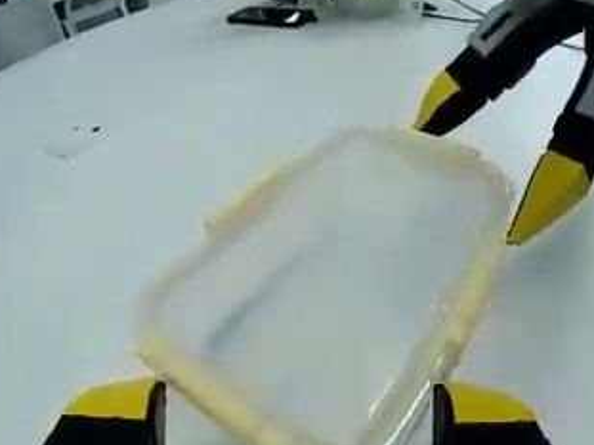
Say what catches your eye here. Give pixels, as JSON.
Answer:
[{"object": "container", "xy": [331, 291]}]

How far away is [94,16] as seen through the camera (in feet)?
8.38

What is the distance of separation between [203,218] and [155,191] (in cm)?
5.8

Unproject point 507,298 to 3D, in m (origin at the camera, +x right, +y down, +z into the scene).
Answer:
(0.125, 0.047, 0.216)

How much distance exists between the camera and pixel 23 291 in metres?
0.23

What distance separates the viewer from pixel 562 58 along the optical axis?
0.55 meters

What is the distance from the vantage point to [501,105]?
40.1cm

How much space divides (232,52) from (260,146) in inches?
11.32

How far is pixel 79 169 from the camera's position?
344mm

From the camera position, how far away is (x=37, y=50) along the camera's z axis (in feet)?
2.54

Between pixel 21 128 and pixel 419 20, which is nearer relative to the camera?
pixel 21 128

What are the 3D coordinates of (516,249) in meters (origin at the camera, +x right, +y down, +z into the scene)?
(0.148, 0.020, 0.244)

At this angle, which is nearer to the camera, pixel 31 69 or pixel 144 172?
pixel 144 172

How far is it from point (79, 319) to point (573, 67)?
28.73 inches

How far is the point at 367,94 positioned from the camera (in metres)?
0.43

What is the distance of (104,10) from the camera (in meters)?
2.59

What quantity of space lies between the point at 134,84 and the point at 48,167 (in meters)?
0.19

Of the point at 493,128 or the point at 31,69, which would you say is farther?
the point at 31,69
